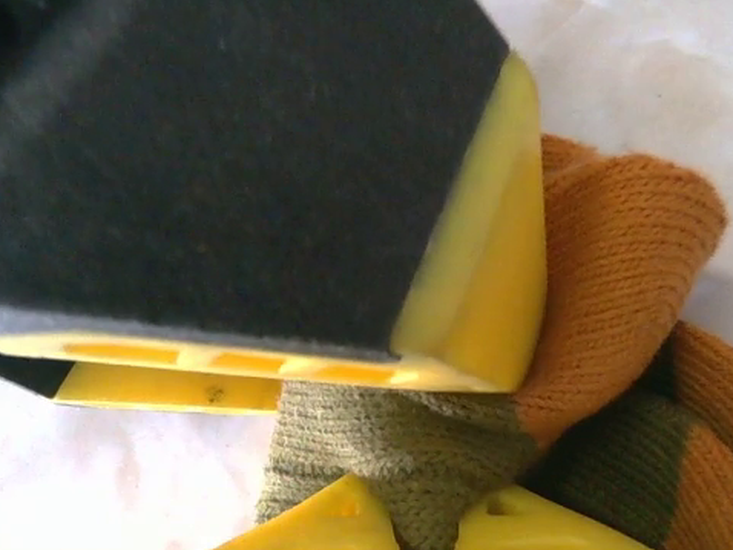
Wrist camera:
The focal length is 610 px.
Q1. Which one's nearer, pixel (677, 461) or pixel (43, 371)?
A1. pixel (677, 461)

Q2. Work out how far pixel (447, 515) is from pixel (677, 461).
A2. 32 mm

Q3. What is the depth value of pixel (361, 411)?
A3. 83 mm

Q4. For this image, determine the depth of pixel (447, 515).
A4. 74 mm

